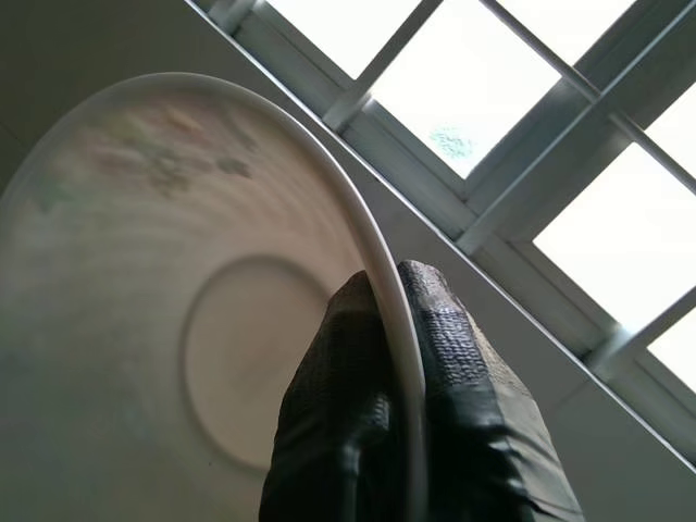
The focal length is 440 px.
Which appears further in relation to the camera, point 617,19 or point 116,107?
point 617,19

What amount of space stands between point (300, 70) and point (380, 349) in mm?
471

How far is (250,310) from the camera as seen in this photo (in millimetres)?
143

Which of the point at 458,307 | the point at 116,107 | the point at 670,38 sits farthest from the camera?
the point at 670,38

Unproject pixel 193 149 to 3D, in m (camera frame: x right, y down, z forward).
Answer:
(-0.040, -0.027, 0.113)

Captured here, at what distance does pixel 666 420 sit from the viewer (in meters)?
0.46

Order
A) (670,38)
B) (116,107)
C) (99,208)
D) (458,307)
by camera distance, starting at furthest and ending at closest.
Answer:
(670,38) → (99,208) → (116,107) → (458,307)

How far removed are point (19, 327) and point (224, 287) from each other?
6.0cm

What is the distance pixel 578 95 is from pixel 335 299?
446mm

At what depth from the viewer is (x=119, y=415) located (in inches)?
5.49

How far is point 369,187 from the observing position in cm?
40.1

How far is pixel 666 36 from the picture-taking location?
390mm

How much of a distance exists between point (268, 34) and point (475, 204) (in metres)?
0.29

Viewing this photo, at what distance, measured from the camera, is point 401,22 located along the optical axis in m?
0.47

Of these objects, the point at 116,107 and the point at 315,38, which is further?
the point at 315,38

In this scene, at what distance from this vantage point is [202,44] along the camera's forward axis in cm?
41.4

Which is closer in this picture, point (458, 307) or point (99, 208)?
point (458, 307)

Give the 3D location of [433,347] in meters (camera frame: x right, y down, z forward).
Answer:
(0.012, 0.013, 0.063)

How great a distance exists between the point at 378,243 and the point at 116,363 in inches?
4.56

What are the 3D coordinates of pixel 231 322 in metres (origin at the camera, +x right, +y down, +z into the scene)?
(-0.038, 0.023, 0.145)

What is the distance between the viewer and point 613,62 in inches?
16.32

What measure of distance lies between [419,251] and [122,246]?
0.30 metres

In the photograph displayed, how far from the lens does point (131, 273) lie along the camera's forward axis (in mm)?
141
